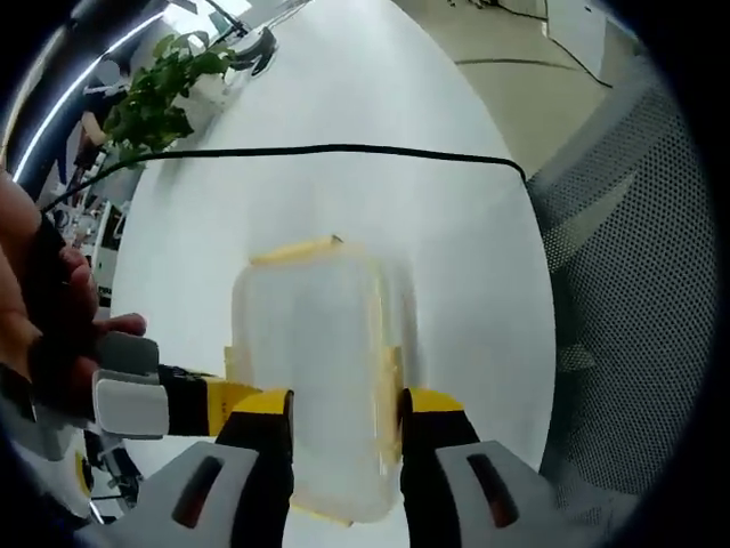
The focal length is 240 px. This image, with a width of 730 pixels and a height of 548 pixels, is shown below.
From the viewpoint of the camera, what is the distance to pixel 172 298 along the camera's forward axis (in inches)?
13.49

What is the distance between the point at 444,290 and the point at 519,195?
0.107 m

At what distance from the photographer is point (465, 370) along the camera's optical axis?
6.20 inches

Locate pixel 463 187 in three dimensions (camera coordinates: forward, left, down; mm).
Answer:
(183, -91, -77)

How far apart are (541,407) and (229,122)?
2.178 ft

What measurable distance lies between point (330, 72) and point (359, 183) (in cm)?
26.6

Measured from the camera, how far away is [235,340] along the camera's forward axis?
0.829ft

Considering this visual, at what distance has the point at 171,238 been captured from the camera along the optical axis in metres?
0.391

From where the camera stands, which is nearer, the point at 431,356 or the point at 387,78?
the point at 431,356

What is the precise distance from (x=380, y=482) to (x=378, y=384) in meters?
0.101

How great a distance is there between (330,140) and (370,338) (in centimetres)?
22.4

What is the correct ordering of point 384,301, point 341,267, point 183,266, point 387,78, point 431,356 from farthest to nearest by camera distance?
point 183,266 → point 387,78 → point 341,267 → point 384,301 → point 431,356

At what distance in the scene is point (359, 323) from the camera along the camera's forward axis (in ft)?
0.646

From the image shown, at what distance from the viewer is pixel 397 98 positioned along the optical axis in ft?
0.755

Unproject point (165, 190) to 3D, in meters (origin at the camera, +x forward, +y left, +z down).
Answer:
(0.492, 0.543, -0.247)

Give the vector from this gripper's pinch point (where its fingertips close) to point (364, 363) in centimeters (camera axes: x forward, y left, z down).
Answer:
(6.5, -0.8, 2.0)

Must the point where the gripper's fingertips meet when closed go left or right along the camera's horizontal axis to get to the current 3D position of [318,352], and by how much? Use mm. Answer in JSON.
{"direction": "left", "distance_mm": 32}

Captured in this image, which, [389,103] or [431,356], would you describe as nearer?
[431,356]

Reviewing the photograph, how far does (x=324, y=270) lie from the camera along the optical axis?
0.221 metres

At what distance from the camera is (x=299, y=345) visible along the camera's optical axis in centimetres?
21.7

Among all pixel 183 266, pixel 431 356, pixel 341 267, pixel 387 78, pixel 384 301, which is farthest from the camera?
pixel 183 266

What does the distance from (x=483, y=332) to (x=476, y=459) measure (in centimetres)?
12.1

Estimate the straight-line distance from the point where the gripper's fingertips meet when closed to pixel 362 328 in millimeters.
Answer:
72

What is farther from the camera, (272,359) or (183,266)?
(183,266)

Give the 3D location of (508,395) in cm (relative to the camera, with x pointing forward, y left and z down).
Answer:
(13.9, -11.3, 8.8)

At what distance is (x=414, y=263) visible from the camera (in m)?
0.189

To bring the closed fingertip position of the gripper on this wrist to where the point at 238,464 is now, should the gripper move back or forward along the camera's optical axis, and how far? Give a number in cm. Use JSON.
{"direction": "back", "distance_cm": 7.6}
